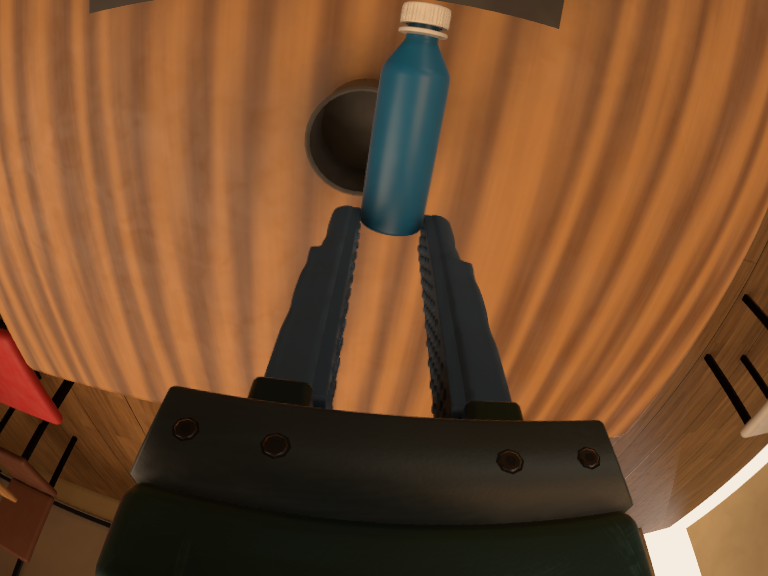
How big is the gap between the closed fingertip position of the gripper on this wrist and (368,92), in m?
0.144

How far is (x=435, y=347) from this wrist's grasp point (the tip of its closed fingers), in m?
0.074

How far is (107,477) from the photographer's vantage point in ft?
7.881

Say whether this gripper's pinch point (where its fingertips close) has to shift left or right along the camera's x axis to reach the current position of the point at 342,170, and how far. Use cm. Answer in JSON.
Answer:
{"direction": "left", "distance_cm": 3.2}

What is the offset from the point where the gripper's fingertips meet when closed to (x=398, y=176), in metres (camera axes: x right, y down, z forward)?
(0.003, -0.015, -0.026)

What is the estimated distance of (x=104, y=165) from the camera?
0.284 meters

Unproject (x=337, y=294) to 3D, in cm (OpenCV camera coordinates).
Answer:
(-1.3, 0.2, 10.9)

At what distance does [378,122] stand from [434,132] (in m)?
0.021

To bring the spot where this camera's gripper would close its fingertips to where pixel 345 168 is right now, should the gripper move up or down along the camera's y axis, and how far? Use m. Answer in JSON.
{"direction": "up", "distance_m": 0.062}

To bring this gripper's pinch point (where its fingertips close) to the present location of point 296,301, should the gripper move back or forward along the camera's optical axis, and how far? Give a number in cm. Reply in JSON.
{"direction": "back", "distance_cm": 6.3}

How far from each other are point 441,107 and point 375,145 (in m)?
0.028

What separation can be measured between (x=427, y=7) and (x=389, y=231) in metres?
0.085

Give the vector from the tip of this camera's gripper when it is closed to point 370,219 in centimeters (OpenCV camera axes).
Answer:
(-0.8, -0.2, -1.3)

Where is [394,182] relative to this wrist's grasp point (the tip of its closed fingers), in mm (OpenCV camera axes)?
(1, -13, -24)

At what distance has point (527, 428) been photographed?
0.063m

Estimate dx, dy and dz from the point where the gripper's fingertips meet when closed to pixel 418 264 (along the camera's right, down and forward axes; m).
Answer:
(0.027, 0.005, 0.176)

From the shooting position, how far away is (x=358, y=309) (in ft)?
1.221

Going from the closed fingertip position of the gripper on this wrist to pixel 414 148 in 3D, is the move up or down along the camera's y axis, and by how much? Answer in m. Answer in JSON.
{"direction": "up", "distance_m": 0.025}

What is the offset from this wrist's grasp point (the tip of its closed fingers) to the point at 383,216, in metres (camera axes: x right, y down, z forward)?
(-0.003, -0.002, -0.017)

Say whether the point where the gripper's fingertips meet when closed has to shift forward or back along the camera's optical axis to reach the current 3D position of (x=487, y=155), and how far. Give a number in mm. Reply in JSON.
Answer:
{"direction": "forward", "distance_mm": 117}
